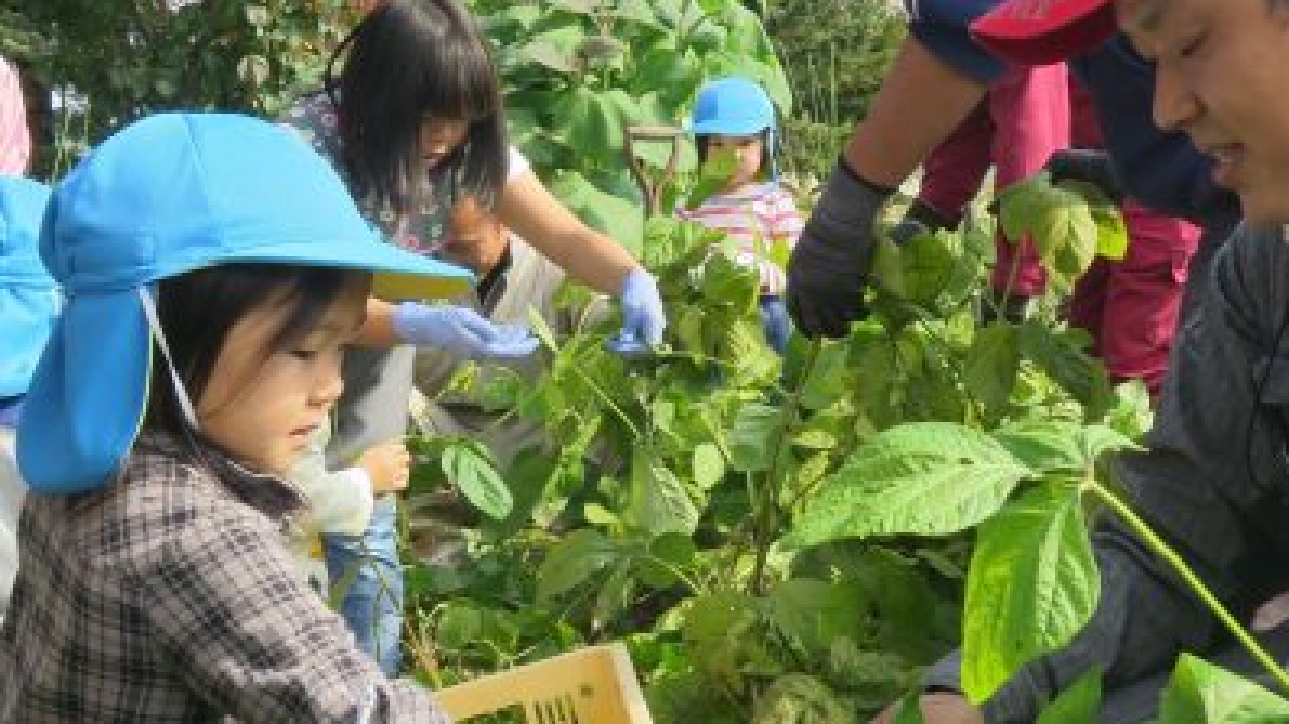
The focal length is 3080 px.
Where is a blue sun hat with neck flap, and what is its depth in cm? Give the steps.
Pixel: (167, 238)
Edge pixels: (17, 433), (316, 150)
Apparent size = sqrt((316 - 17)^2 + (433 - 150)^2) = 412 px
Actual size: about 25.7 cm
Distance = focal length * actual size / apparent size = 3080 * 25.7 / 412 = 192.1 cm
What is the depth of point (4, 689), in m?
1.97
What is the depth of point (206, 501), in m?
1.91
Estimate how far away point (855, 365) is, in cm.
263.7
